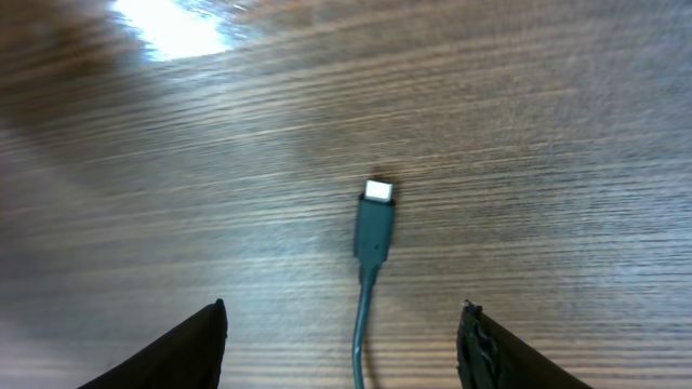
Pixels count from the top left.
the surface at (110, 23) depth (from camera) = 106 millimeters.
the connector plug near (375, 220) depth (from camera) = 117 millimeters.
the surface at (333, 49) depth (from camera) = 100 millimeters.
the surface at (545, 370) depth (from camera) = 61 millimeters.
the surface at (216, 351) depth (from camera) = 88 millimeters.
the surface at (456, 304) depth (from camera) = 133 millimeters.
